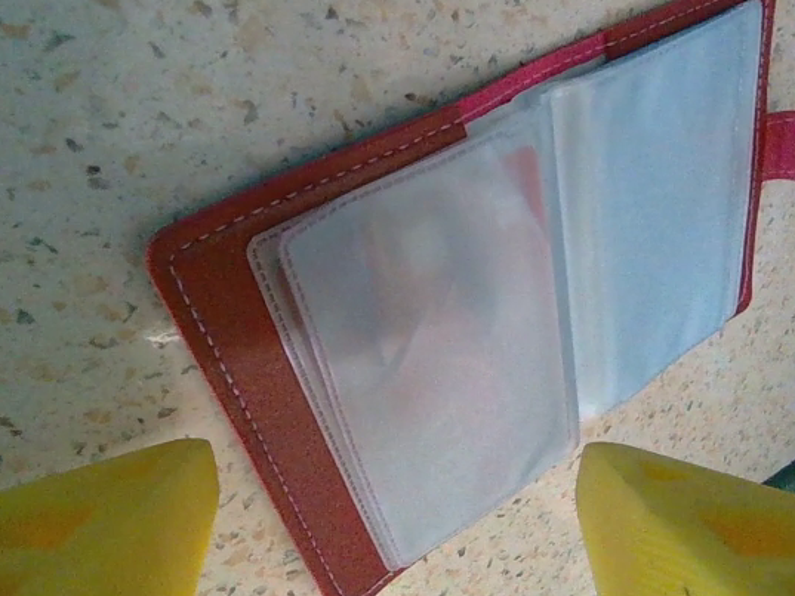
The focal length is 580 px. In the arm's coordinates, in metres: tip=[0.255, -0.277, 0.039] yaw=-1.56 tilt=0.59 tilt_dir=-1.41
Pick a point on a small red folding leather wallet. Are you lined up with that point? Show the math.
Small red folding leather wallet: at (406, 312)
Where the gripper would land: (338, 408)
Offset right in the image ≈ 0.014 m
Offset up in the image ≈ 0.017 m
Image right, in the arm's axes = (cos(yaw), sin(yaw)) = (cos(-1.56), sin(-1.56)) = (0.011, -1.000)
Image up, in the arm's axes = (-sin(yaw), cos(yaw)) = (1.000, 0.011)
Move = offset right · image right + offset up · image up = 0.014 · (0.011, -1.000) + 0.017 · (1.000, 0.011) = (0.017, -0.014) m
New position = tip + move = (0.255, -0.277) + (0.017, -0.014) = (0.272, -0.291) m
Length of the move = √(0.017² + (-0.014)²) = 0.022 m
Lined up (within 0.02 m)? 0.022 ≥ 0.02, so no
